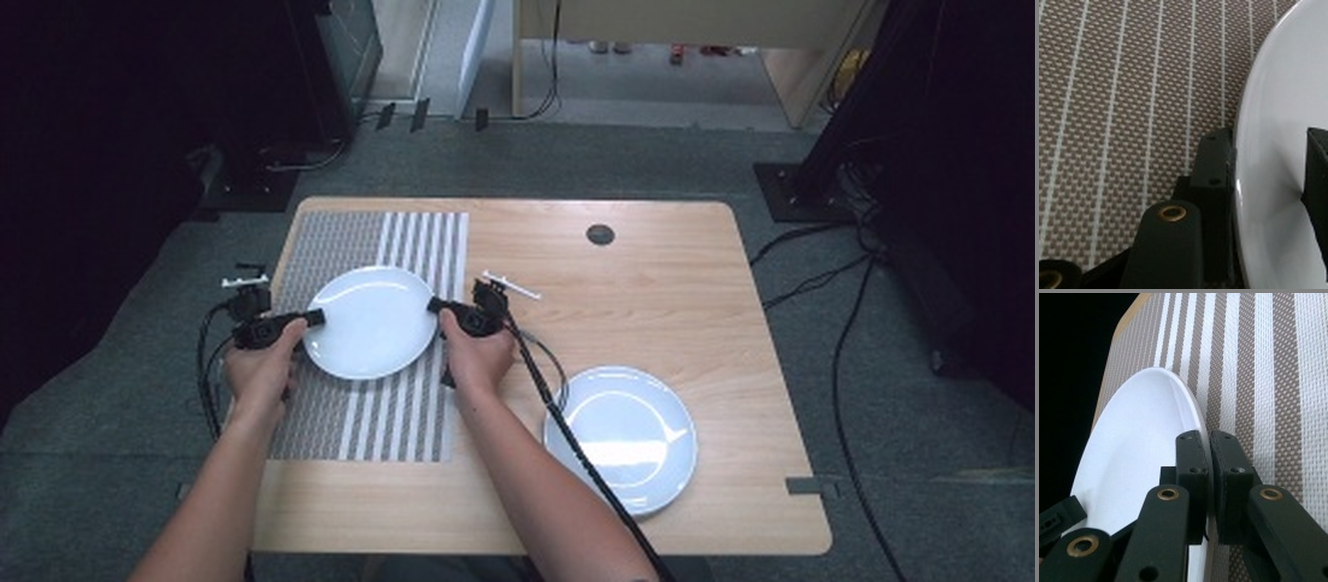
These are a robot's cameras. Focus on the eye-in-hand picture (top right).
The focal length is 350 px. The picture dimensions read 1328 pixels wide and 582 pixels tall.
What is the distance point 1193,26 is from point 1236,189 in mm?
79

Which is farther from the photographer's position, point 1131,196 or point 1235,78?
point 1235,78

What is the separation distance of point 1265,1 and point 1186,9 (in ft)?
0.132

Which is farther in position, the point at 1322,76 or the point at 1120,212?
the point at 1322,76

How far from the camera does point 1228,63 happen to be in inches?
5.32

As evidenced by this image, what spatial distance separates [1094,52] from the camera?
4.75 inches

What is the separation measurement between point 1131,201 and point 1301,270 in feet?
0.172

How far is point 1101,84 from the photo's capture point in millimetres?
118

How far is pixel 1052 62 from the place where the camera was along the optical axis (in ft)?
0.379

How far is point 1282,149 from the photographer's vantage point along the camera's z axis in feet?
0.345

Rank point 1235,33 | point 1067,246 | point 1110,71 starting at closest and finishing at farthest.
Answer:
point 1067,246, point 1110,71, point 1235,33

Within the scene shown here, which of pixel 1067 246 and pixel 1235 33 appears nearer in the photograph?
pixel 1067 246

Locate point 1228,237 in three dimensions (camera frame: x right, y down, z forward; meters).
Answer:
(0.010, 0.020, 0.076)

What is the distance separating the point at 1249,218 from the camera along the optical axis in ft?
0.265

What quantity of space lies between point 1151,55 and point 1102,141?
3.6cm

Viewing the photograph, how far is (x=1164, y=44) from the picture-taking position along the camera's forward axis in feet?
0.425

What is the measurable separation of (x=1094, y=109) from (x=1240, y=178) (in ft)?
0.178

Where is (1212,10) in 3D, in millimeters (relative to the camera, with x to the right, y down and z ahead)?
(12, -55, 142)

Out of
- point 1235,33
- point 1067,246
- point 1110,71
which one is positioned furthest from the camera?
point 1235,33

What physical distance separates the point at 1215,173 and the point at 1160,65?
0.062 metres

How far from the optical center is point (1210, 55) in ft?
0.439

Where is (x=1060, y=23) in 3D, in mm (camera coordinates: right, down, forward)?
(-39, -39, 121)

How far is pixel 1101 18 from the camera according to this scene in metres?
0.126
